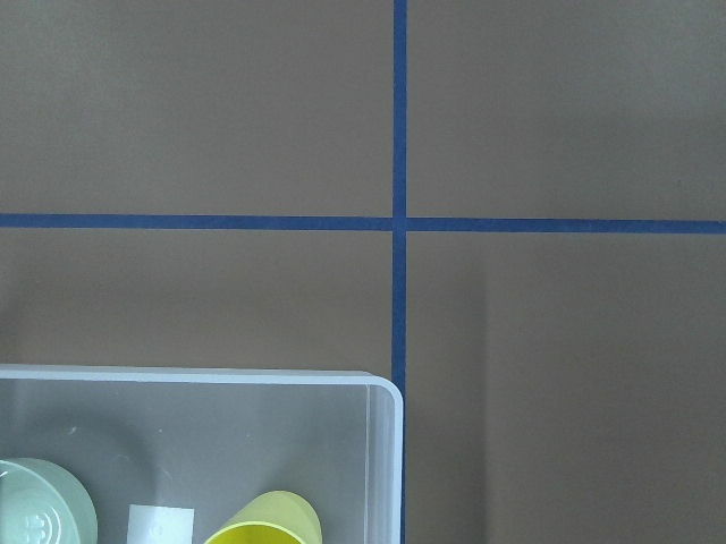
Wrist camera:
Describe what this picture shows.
A translucent bin holding a pale green round container, a yellow cup-like object and a small white rectangle sits at the lower left of a grey-brown surface marked with blue lines.

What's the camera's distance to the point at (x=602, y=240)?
About 0.380 metres

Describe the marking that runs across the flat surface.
Crossing blue lines

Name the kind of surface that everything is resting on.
A plain grey-brown flat surface

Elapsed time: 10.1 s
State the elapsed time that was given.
The elapsed time is 10.1 s.

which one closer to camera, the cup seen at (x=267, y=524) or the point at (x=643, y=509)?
The cup seen at (x=267, y=524)

